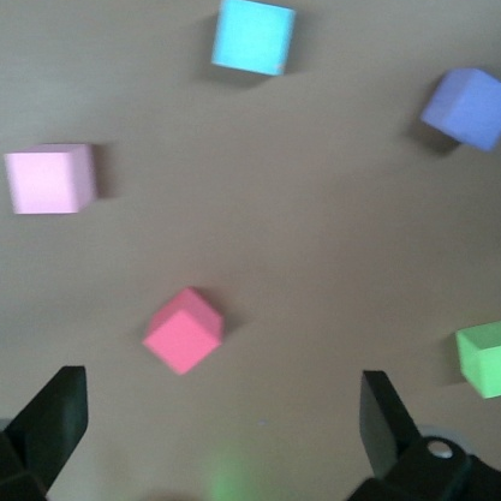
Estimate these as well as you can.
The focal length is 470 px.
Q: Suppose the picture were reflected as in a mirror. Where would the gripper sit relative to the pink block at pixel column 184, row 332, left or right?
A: left
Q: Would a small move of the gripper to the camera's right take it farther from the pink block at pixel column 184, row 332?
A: yes
